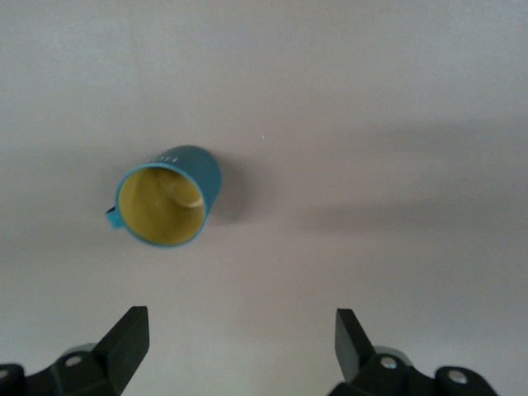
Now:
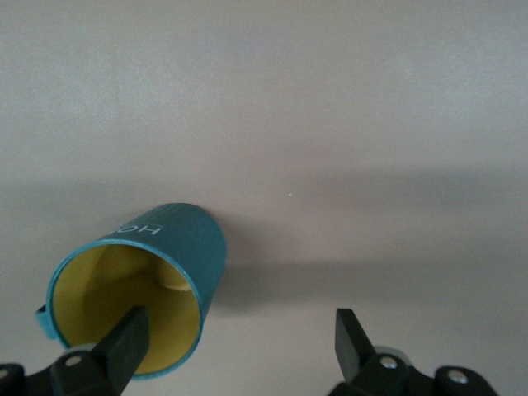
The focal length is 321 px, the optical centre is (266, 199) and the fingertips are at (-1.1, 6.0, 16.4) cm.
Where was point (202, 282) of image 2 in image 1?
[207, 193]
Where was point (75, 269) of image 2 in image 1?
[128, 184]
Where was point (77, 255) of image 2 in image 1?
[131, 174]
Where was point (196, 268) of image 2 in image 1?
[204, 184]
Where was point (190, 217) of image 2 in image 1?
[195, 154]
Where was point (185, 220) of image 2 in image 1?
[192, 155]
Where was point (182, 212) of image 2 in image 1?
[190, 151]
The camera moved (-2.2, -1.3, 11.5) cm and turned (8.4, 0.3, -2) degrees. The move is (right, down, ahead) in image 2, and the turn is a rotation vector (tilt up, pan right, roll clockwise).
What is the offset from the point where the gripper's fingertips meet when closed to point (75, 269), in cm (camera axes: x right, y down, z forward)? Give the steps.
Same point in image 1: (128, 184)
Lens distortion: small
Corrected for the turn = (128, 184) rotated by (-8.4, -0.3, 2) degrees = (125, 226)
Shift in x = 125 - 75 = 50 px
Pixels from centre = 125 - 266 = -141 px
Depth = (focal length · move right - pixels from centre · move ahead) / shift = (321 · (-2.2) - (-141) · 11.5) / 50 = (-706.2 - (-1621.5)) / 50 = 915.3 / 50 = 18.3 cm
Right of the camera ≈ -11.0 cm
Down from the camera ≈ 4.1 cm
From the fingertips = (right, down, depth) - fingertips = (-11.0, 4.1, 18.3) - (-1.1, 6.0, 16.4) = (-9.9, -1.9, 1.9) cm
Is that point where the fingertips would close? no
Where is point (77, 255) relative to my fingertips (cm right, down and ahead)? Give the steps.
Same point in image 1: (131, 174)
Lens distortion: small
Corrected for the turn = (131, 174) rotated by (-8.4, -0.3, 2) degrees = (129, 216)
Shift in x = 129 - 77 = 52 px
Pixels from centre = 129 - 266 = -137 px
Depth = (focal length · move right - pixels from centre · move ahead) / shift = (321 · (-2.2) - (-137) · 11.5) / 52 = (-706.2 - (-1575.5)) / 52 = 869.3 / 52 = 16.7 cm
Right of the camera = (x - centre x) · depth / focal length = (77 - 266) · 16.7 / 321 = -9.8 cm
Down from the camera = (y - centre y) · depth / focal length = (255 - 199) · 16.7 / 321 = 2.9 cm
From the fingertips = (right, down, depth) - fingertips = (-9.8, 2.9, 16.7) - (-1.1, 6.0, 16.4) = (-8.7, -3.1, 0.3) cm
Is that point where the fingertips would close? no
